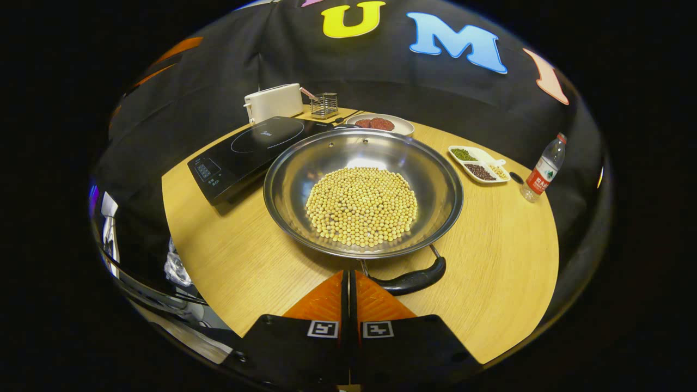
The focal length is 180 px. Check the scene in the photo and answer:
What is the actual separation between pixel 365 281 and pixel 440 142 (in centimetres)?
50.1

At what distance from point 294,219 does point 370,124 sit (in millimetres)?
403

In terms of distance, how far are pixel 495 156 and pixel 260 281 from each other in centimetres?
71.1

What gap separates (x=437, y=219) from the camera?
0.201m

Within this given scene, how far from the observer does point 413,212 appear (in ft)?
0.793

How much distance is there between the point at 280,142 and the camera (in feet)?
1.082

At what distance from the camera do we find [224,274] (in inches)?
6.82

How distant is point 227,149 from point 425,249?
45.0cm

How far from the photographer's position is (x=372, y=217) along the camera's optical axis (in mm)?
237

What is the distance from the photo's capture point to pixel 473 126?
1.491 ft

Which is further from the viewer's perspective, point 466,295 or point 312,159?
point 312,159

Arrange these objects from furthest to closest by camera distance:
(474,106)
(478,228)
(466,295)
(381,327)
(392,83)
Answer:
(392,83)
(474,106)
(478,228)
(466,295)
(381,327)

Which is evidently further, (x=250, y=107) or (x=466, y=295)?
(x=250, y=107)

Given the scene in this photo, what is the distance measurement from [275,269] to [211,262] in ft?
0.369

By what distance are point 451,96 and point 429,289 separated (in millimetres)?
650

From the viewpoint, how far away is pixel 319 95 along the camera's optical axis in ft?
1.746

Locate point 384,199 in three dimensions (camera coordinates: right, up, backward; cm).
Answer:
(5.2, 0.1, -25.8)

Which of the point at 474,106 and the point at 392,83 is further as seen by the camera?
the point at 392,83

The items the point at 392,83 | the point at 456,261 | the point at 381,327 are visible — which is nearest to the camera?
the point at 381,327

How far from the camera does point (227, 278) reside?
0.558ft

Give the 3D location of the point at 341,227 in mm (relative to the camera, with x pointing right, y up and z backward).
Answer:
(-12, -41, -227)

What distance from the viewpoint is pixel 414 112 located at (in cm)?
55.7

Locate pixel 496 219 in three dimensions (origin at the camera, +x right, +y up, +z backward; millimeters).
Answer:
(274, -41, -240)
